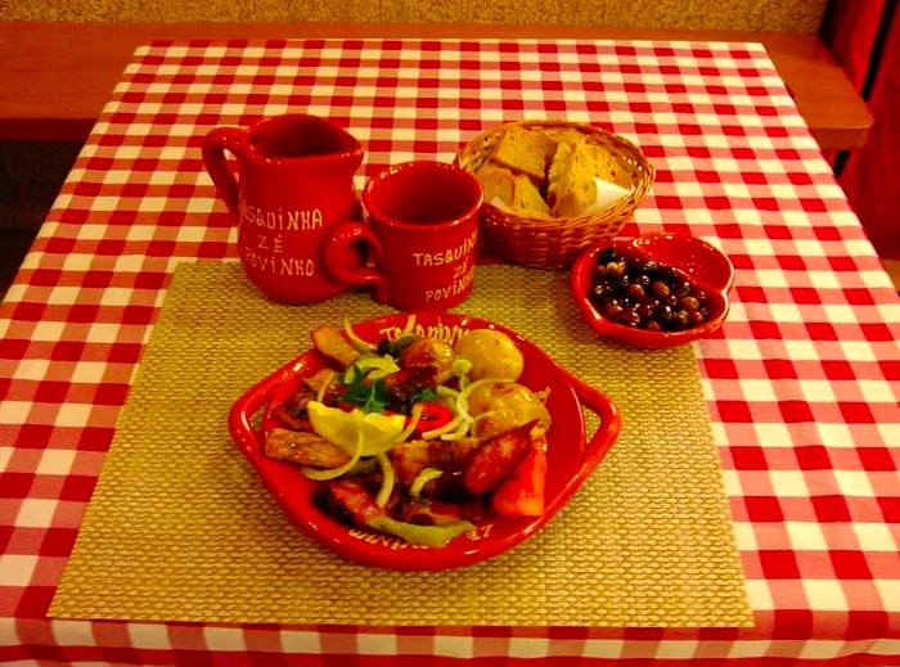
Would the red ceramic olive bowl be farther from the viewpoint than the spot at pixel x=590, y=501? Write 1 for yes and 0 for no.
1

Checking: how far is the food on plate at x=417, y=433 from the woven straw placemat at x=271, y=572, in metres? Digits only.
0.134

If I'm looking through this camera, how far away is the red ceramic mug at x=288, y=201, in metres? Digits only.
1.025

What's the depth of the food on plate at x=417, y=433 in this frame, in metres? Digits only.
0.929

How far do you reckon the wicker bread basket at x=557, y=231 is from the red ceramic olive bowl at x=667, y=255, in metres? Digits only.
0.104

